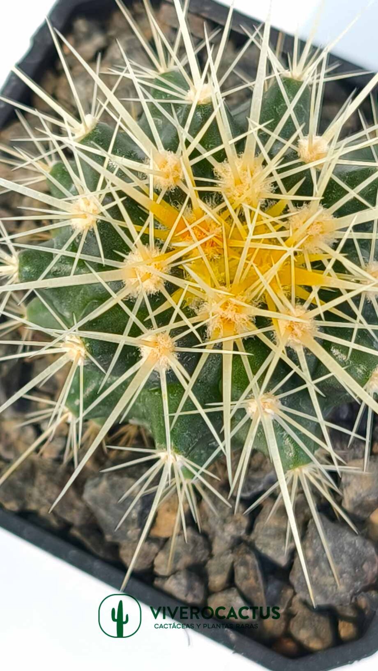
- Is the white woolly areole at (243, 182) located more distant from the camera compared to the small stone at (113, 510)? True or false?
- False
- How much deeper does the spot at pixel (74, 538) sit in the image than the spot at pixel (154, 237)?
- 37 mm
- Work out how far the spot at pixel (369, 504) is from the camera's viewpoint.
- 141 mm
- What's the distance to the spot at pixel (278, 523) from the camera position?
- 139 mm
